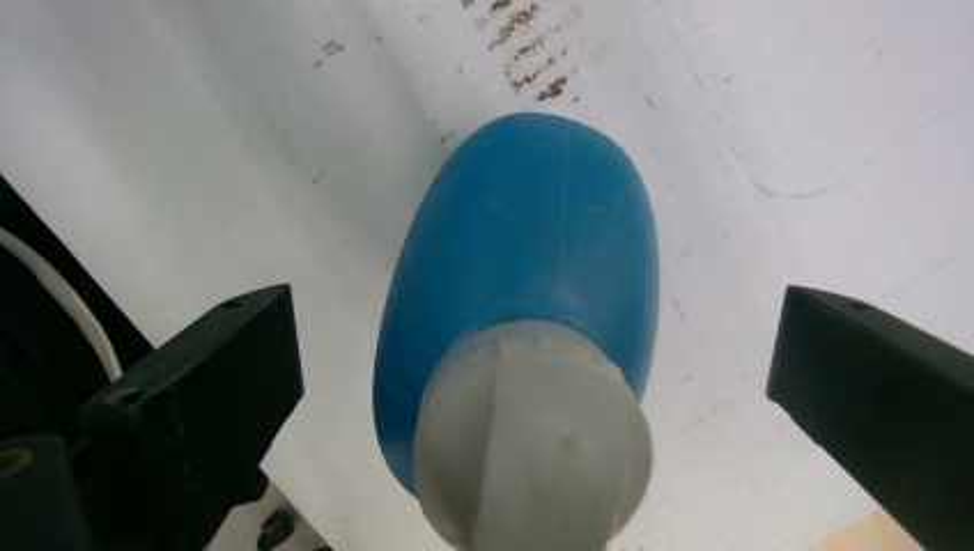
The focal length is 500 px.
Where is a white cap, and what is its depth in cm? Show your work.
Pixel: (531, 453)
Edges: (416, 436), (648, 436)
Apparent span = 648 - 416 = 232 px
True span: about 3.1 cm
Depth = focal length * true span / apparent span = 500 * 3.1 / 232 = 6.7 cm
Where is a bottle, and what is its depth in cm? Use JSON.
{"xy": [518, 331], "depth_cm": 7.2}
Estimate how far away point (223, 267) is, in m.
0.247
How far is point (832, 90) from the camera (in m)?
0.241
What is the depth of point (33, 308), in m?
0.320
